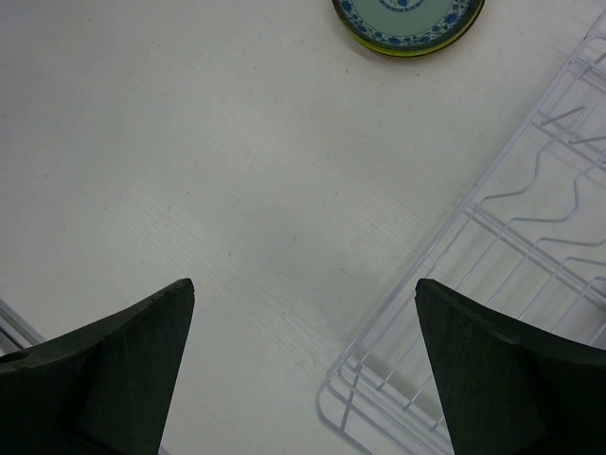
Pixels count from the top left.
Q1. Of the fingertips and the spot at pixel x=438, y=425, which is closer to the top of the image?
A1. The fingertips

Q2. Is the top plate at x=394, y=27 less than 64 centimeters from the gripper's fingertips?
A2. Yes

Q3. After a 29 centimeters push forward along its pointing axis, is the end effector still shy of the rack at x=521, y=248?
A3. No

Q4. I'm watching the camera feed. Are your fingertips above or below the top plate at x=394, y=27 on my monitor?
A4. Below

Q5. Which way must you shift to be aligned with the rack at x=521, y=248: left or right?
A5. right

